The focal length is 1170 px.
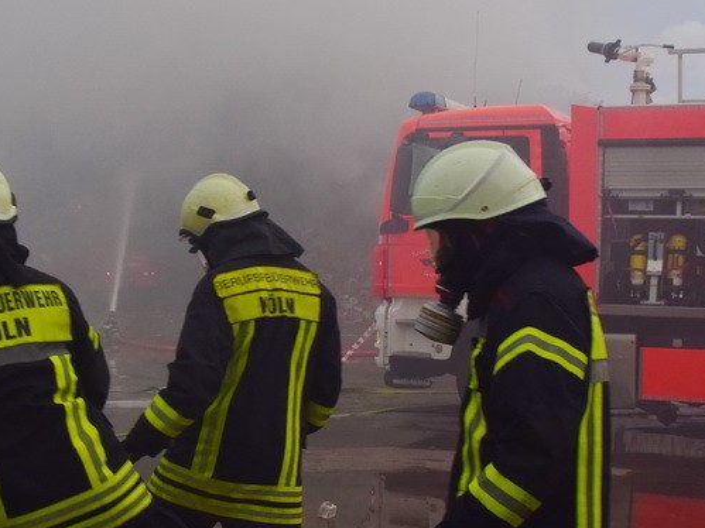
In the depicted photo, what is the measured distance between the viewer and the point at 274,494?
12.3ft

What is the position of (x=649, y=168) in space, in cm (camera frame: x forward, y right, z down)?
(948, 230, -73)

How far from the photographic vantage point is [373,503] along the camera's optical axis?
22.6 feet

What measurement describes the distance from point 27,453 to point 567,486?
1247 millimetres

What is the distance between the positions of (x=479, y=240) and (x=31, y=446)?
3.82 ft

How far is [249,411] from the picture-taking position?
373cm

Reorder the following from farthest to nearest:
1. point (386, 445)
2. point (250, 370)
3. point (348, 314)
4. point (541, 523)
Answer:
1. point (348, 314)
2. point (386, 445)
3. point (250, 370)
4. point (541, 523)

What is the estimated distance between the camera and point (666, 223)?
949 centimetres

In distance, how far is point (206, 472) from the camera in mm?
3735

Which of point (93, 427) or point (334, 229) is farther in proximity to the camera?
point (334, 229)

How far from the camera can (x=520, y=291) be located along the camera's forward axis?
256 cm

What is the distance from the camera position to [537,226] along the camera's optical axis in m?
2.66

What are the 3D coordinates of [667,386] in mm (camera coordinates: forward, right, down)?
(9305, 2426, 954)

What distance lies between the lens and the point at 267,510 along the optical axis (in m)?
3.73

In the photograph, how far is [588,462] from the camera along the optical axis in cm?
253

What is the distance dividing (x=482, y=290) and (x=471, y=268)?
4.5 inches

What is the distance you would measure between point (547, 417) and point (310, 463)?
19.1 ft

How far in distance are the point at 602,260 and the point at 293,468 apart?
20.2ft

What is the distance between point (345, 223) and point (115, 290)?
13.1 feet

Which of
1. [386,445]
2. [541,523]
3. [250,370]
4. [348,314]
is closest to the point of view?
[541,523]

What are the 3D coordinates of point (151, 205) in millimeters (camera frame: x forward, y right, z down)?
(21180, -3649, -1069)

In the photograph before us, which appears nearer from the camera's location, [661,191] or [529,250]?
[529,250]
